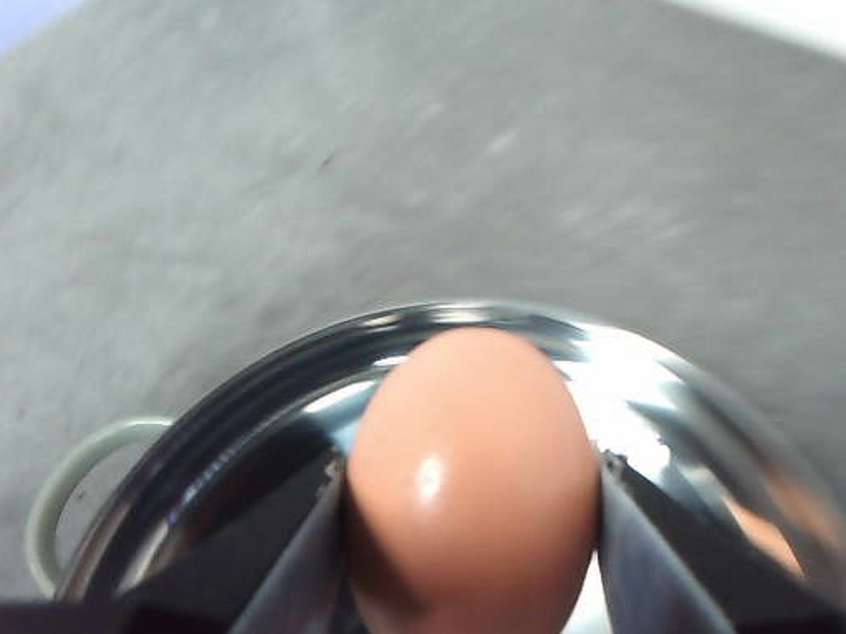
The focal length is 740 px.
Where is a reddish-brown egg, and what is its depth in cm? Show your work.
Pixel: (471, 484)
Opposite edges: (355, 512), (596, 495)
Size in the image = √((596 − 355)² + (512 − 495)²) = 242 px
Real size ≈ 3.7 cm
Distance = focal length × real size / size in the image = 740 × 3.7 / 242 = 11.3 cm
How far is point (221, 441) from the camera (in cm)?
25.4
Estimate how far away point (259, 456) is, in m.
0.255
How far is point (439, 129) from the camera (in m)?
0.506
